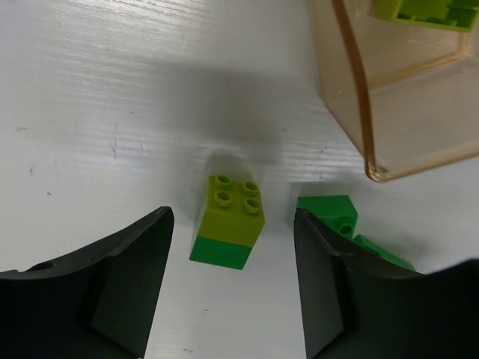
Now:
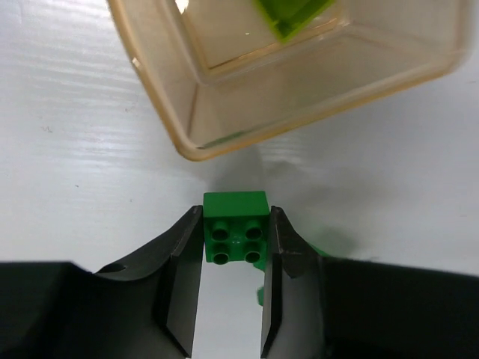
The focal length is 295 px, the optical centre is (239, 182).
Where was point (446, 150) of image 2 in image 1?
out of view
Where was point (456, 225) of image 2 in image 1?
out of view
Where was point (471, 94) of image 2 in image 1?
out of view
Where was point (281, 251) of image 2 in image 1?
on the gripper
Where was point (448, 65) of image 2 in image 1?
out of view
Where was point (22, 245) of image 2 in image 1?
hidden
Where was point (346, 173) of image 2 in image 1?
[435, 186]
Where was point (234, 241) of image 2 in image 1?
moved
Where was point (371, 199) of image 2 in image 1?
[452, 210]
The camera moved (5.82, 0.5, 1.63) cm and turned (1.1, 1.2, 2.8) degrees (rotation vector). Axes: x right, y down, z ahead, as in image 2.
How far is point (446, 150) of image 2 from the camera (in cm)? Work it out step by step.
Match in image 1: out of view, so can't triangulate
Depth by eye ≈ 16.7 cm
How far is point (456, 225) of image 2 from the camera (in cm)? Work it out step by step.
Match in image 1: out of view, so can't triangulate
Depth by eye ≈ 20.0 cm
